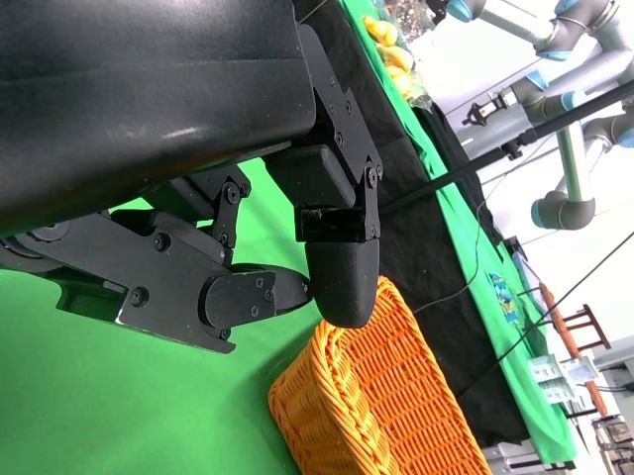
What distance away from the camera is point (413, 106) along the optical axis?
98.6 centimetres

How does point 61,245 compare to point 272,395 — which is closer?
point 61,245

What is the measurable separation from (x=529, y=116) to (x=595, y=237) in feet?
2.408

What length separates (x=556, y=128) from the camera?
2.362 ft

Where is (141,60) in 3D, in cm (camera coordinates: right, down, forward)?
(-2.6, -2.5, 5.4)

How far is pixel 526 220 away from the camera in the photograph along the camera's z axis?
1.764 meters

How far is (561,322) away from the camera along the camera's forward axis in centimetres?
93.0

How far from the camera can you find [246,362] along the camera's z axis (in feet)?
1.010

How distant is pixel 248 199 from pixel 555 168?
1.686m

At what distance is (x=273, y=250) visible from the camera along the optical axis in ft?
1.322

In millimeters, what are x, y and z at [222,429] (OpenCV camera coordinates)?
(-69, 131, 264)

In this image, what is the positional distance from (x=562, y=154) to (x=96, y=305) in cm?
143.9

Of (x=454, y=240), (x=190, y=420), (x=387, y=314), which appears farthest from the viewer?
(x=454, y=240)

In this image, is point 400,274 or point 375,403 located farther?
point 400,274

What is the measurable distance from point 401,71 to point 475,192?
0.457 m

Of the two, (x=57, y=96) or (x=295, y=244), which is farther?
(x=295, y=244)

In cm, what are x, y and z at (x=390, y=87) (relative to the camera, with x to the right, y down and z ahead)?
(15.2, -34.2, 87.9)

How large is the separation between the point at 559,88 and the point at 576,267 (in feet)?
2.711

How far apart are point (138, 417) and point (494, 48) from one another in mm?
1667

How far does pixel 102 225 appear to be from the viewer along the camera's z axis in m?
0.076

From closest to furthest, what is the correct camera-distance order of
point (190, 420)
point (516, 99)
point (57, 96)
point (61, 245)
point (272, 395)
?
point (57, 96) < point (61, 245) < point (190, 420) < point (272, 395) < point (516, 99)

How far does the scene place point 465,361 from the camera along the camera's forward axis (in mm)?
889

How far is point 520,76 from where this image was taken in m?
1.332
